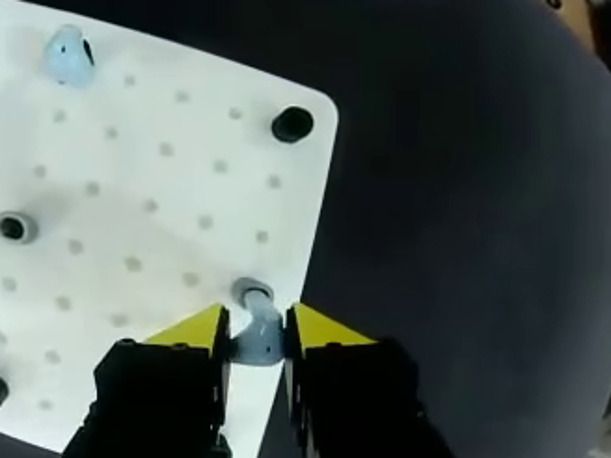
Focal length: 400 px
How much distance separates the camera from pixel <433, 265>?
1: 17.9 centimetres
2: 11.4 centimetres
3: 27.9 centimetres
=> 1
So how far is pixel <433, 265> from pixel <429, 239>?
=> 1.3 centimetres
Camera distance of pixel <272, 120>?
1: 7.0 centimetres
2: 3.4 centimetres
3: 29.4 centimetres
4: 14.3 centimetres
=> 4
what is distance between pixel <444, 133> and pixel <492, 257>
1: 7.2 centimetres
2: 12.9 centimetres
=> 1
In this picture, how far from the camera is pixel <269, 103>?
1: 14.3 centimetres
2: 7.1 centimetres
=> 1
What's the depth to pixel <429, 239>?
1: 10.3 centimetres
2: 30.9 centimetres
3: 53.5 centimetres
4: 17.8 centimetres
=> 4
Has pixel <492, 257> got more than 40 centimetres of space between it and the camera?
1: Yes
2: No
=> 2
